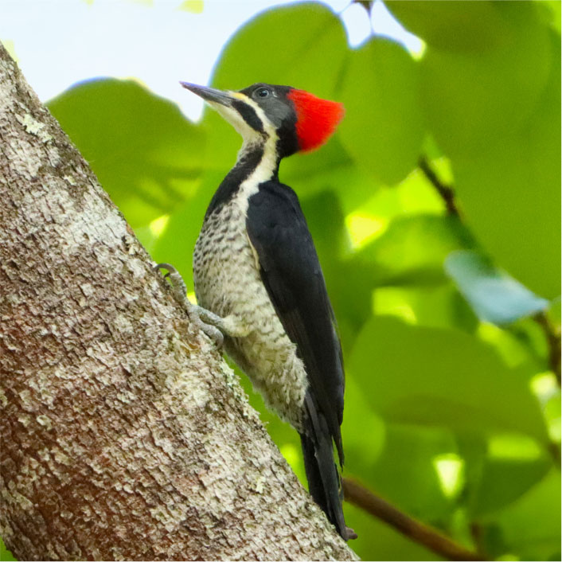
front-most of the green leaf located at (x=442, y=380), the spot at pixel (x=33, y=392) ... spot at pixel (x=33, y=392)
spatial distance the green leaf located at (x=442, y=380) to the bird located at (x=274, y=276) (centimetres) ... 12.8
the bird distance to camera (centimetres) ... 73.5
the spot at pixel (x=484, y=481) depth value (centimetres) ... 76.3
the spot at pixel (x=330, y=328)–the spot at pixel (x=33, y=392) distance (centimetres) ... 22.1
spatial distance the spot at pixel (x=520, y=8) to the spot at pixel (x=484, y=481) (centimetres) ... 31.5
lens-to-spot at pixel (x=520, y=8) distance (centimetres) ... 70.3
